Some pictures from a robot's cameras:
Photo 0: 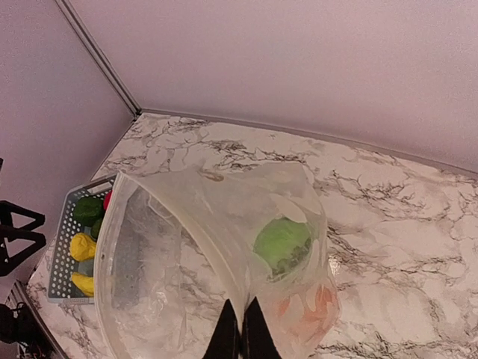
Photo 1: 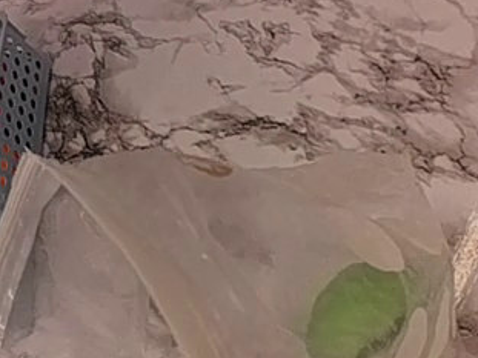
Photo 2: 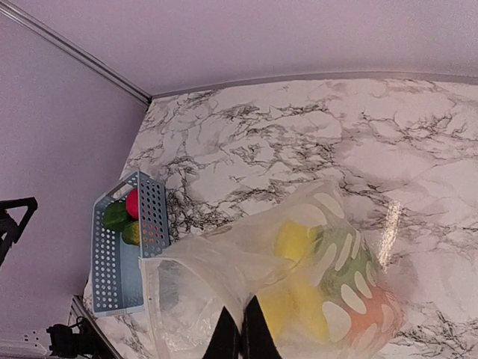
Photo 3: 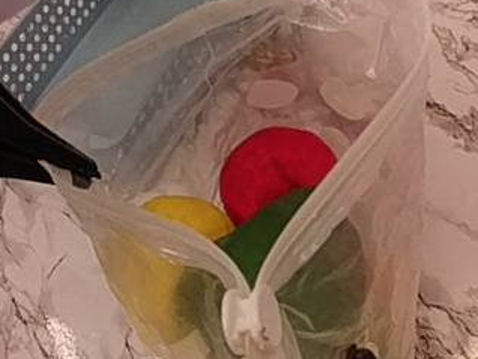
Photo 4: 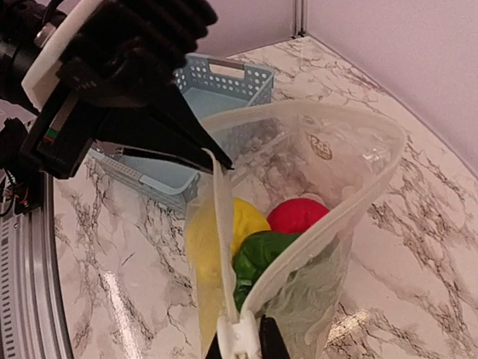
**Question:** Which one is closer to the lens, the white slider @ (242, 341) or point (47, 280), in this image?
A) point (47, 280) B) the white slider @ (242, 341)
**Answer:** B

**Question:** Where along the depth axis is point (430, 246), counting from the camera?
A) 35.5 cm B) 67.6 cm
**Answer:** A

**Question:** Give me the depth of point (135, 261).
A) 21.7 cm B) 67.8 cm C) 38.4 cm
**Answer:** C

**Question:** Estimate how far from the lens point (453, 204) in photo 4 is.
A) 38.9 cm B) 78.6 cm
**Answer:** A

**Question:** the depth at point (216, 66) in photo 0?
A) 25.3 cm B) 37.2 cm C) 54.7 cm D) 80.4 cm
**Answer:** C

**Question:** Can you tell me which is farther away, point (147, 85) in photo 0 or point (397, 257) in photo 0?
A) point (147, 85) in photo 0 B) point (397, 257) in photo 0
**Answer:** A

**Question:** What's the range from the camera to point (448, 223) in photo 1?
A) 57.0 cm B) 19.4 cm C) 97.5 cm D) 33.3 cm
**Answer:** D

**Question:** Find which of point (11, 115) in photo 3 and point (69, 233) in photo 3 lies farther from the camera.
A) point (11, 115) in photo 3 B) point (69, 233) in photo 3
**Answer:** B

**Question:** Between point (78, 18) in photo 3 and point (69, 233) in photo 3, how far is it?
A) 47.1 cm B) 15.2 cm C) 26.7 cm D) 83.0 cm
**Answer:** C

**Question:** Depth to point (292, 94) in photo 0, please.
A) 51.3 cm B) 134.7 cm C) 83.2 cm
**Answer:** A

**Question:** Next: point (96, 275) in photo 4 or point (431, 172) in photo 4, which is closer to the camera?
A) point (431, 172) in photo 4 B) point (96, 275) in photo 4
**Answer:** B

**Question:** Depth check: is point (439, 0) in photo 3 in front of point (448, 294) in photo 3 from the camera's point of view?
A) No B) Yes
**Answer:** A

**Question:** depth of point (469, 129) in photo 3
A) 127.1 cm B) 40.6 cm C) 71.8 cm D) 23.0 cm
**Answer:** B

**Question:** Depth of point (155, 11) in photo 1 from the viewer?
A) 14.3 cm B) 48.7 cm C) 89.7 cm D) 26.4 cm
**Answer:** B

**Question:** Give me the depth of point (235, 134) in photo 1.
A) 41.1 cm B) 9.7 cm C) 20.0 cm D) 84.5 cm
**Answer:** A

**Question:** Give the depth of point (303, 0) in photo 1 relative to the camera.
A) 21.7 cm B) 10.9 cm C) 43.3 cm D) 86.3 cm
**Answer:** C

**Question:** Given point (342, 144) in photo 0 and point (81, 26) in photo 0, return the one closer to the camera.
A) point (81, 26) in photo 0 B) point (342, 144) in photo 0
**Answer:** B

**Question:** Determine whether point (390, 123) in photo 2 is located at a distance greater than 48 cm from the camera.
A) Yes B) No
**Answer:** B

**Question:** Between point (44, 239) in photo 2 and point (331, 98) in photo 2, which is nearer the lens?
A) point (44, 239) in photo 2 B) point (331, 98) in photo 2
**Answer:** B

